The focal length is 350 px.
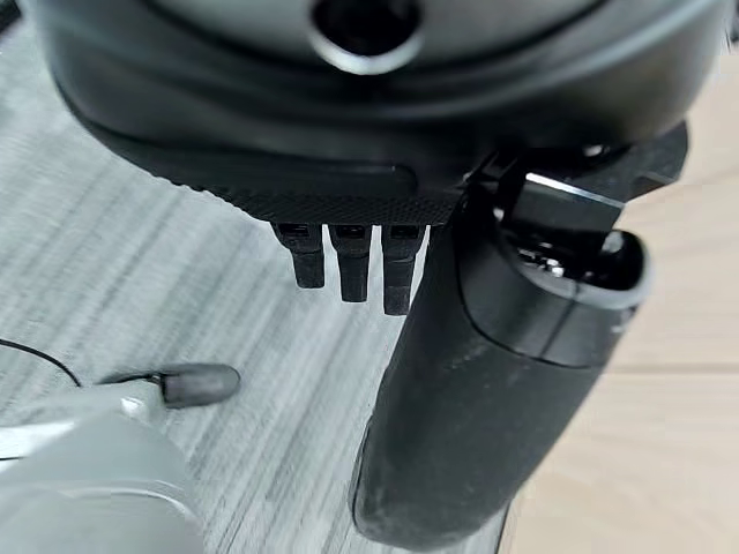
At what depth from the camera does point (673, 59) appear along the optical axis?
0.142 feet

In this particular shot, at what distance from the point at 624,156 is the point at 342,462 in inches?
27.44

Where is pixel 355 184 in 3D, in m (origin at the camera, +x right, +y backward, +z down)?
(-0.006, -0.062, -0.019)

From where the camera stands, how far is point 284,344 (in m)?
0.637

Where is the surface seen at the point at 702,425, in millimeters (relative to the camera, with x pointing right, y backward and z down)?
(478, -530, 204)

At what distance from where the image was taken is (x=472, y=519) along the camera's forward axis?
0.083m

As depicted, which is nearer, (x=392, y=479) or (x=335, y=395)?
(x=392, y=479)

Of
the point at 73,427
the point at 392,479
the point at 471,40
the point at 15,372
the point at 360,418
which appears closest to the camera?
the point at 471,40

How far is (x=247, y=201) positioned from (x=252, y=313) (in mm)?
585

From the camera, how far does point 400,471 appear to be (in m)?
0.079

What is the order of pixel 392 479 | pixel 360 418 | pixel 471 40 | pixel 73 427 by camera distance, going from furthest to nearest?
pixel 360 418 > pixel 73 427 > pixel 392 479 > pixel 471 40

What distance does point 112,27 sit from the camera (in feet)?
0.134

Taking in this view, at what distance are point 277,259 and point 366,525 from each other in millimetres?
606

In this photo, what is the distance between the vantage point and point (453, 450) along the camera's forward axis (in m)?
0.072

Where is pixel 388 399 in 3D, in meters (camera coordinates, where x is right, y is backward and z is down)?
(0.000, -0.082, 0.026)

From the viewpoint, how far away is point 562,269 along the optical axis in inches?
2.48

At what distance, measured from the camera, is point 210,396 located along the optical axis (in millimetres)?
563

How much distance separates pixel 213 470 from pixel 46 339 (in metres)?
0.307

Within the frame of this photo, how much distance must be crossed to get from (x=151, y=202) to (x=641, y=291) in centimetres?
69.3

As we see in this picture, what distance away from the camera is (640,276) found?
0.058m

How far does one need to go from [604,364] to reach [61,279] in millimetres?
690

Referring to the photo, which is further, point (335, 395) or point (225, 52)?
point (335, 395)

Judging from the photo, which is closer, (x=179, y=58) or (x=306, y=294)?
(x=179, y=58)
